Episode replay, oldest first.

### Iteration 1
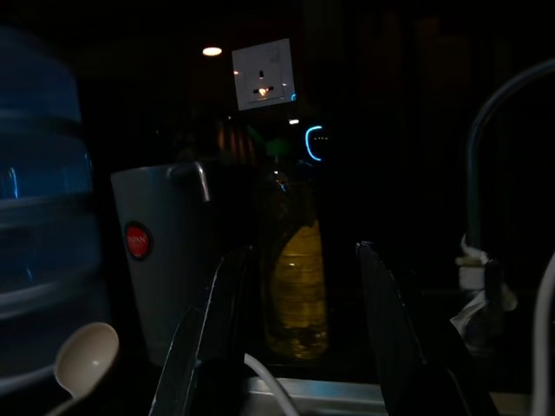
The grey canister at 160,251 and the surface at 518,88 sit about 39.8 cm from each other.
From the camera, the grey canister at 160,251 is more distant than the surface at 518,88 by 7.0 cm.
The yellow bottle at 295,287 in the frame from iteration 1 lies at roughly 42.4 cm from the camera.

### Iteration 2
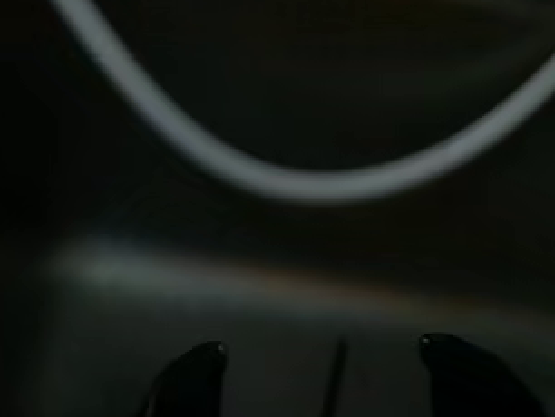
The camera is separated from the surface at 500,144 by 32.1 cm.
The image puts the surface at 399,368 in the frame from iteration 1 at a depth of 7.2 cm.

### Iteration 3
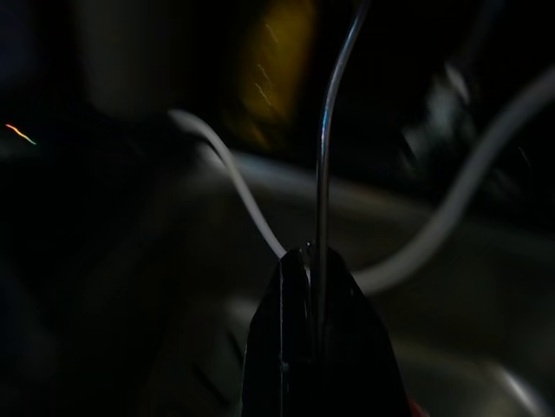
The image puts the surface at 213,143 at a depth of 37.9 cm.
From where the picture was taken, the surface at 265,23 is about 37.3 cm away.
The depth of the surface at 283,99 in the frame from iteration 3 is 40.5 cm.
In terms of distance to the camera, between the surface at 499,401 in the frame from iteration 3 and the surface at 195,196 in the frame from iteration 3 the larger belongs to the surface at 499,401 in the frame from iteration 3.
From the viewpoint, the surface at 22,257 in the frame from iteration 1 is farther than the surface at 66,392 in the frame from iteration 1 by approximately 11.1 cm.
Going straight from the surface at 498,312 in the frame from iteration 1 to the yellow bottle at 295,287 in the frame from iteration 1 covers 21.2 cm.
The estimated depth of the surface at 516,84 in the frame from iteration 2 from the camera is 31.0 cm.
